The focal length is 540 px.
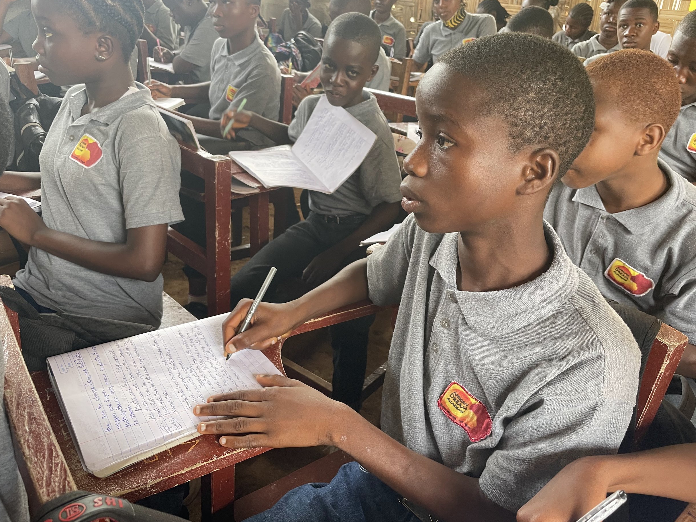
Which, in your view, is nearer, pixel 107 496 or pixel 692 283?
pixel 107 496

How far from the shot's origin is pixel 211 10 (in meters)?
2.47

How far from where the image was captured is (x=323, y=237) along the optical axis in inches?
78.4

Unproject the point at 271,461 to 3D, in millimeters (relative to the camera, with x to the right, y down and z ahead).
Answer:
(-241, 634, 1709)

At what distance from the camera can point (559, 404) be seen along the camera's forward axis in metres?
0.70

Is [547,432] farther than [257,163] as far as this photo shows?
No

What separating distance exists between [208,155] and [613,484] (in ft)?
3.74

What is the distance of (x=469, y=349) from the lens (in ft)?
2.73

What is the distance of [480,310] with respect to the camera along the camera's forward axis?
0.82 meters

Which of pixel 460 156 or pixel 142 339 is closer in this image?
pixel 460 156

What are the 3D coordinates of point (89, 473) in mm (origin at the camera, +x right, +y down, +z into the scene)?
(-329, 271, 689)

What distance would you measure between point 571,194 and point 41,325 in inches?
46.2

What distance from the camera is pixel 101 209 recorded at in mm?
1283

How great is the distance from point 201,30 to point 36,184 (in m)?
2.22

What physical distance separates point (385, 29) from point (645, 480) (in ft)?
17.4

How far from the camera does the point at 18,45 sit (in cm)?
399

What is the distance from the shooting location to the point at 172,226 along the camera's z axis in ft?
7.89

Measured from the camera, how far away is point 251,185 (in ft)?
6.29

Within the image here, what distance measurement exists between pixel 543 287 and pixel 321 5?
8.39 metres

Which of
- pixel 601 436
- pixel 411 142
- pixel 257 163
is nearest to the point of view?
pixel 601 436

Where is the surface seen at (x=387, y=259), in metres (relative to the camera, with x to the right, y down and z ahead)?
(0.08, 0.00, 1.11)

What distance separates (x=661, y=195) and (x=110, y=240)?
127 cm

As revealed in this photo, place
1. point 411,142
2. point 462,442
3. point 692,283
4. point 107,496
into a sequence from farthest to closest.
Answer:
point 411,142 > point 692,283 > point 462,442 > point 107,496
